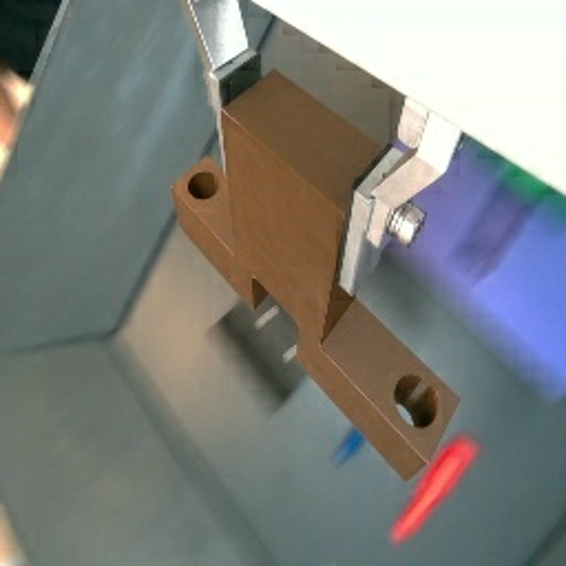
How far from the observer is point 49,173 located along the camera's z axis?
46.0 centimetres

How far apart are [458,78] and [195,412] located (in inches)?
19.40

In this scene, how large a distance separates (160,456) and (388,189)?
0.47 m

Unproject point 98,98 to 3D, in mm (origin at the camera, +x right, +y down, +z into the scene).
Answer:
(-233, -181, 447)

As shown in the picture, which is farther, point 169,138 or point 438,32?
point 169,138

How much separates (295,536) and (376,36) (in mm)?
467

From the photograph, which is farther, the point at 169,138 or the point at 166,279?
the point at 166,279

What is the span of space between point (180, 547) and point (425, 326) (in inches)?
14.62

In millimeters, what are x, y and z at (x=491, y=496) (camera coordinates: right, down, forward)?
(232, 173, 369)

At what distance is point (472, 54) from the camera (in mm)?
70

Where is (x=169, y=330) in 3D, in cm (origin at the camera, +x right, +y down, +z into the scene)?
(-16.4, 5.5, 52.5)

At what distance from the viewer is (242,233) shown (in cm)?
19.5

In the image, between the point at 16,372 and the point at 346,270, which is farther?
the point at 16,372

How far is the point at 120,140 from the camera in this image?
0.47 m

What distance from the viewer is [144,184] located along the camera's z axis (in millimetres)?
494

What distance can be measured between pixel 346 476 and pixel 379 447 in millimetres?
255

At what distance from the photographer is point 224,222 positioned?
233 mm

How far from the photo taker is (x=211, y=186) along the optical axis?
0.26 metres

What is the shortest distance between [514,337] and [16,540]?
22.93 inches

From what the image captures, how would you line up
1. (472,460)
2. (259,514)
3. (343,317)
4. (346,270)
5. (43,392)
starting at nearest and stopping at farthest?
(346,270), (343,317), (472,460), (259,514), (43,392)

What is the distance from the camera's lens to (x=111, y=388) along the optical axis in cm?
52.0

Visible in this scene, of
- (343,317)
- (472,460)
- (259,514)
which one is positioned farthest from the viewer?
(259,514)

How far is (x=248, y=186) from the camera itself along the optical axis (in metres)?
0.17
